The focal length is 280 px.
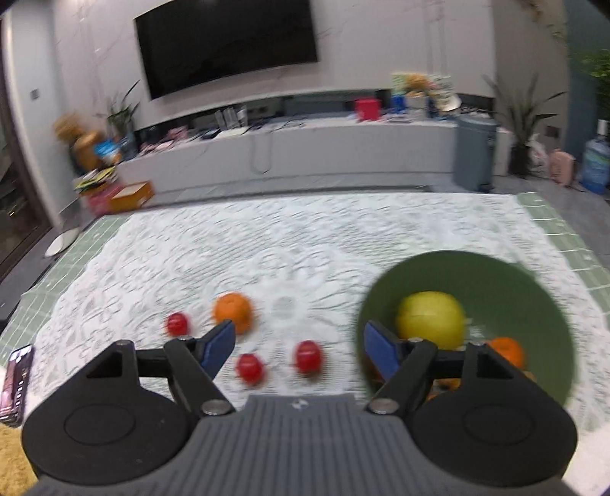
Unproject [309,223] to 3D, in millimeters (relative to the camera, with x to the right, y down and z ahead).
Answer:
(16, -56, 489)

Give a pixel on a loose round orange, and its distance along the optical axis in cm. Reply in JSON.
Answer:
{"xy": [234, 311], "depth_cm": 29.9}

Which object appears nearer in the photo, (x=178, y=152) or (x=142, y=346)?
(x=142, y=346)

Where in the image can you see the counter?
(549, 216)

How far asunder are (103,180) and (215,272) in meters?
2.008

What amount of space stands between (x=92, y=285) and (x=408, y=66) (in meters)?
1.939

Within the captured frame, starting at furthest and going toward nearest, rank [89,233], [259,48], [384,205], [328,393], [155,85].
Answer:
[155,85] → [259,48] → [89,233] → [384,205] → [328,393]

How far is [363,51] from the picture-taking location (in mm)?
1415

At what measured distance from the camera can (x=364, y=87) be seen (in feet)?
5.170

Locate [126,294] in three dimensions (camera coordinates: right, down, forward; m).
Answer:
(-0.281, 0.061, 0.398)

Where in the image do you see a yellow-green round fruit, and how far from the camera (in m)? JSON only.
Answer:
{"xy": [431, 319], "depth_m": 0.224}

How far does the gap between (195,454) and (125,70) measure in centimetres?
248.1

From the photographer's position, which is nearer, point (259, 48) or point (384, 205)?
point (384, 205)

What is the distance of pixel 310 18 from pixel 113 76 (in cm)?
157.4

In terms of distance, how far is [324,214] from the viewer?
1.656 ft

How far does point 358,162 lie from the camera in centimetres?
163.7

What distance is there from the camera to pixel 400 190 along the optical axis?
1452mm

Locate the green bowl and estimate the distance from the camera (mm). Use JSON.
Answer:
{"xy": [508, 299], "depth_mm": 229}

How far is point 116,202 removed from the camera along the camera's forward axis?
1.790 metres

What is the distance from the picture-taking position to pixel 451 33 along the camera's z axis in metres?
1.218

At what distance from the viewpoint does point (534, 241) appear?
365 millimetres
